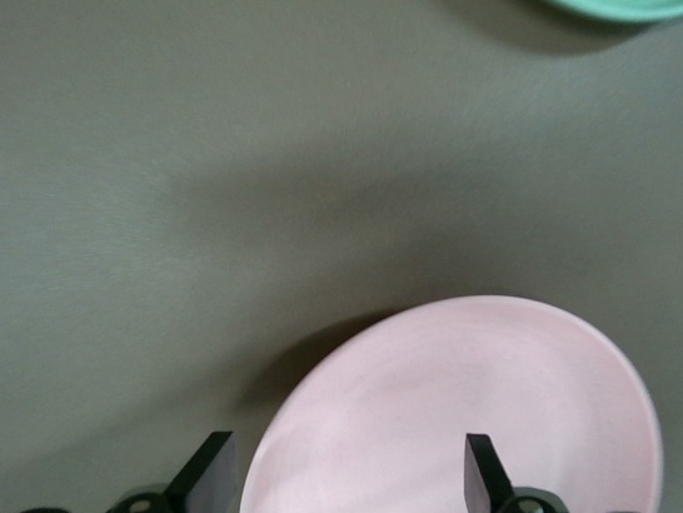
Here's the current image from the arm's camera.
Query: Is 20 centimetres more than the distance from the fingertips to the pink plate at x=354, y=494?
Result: Yes.
